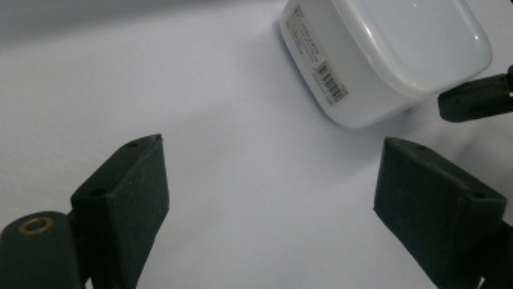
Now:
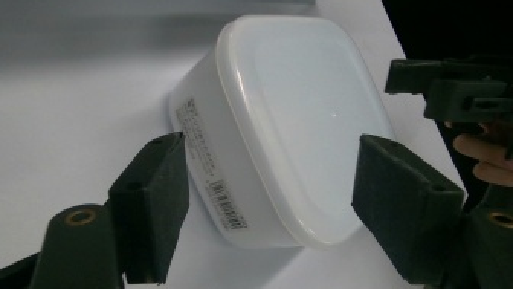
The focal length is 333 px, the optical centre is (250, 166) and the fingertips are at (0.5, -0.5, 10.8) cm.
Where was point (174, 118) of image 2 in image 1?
[284, 30]
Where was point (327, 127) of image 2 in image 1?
[411, 14]
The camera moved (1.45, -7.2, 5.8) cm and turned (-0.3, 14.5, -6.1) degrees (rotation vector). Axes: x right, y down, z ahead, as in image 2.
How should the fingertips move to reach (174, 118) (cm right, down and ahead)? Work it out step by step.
Match in image 1: (284, 30)
Lens distortion: small
Without the rotation = (284, 30) rotated by (0.3, -14.5, 6.1) degrees = (214, 28)
Disparity in y = 28 − 118 = -90 px
Pixels from centre = 28 − 166 = -138 px
Depth = (focal length × move down − pixels from centre × move ahead) ÷ disparity = (333 × (-7.2) − (-138) × 5.8) ÷ (-90) = (-2397.6 − (-800.4)) ÷ (-90) = -1597.2 ÷ (-90) = 17.7 cm
Right of the camera = (x − centre x) × depth ÷ focal length = (174 − 250) × 17.7 ÷ 333 = -4.0 cm
Down from the camera = (y − centre y) × depth ÷ focal length = (118 − 166) × 17.7 ÷ 333 = -2.6 cm
From the fingertips = (right, down, depth) − fingertips = (-4.0, -2.6, 17.7) − (0.5, -0.5, 10.8) = (-4.5, -2.1, 6.9) cm
Between the fingers? no
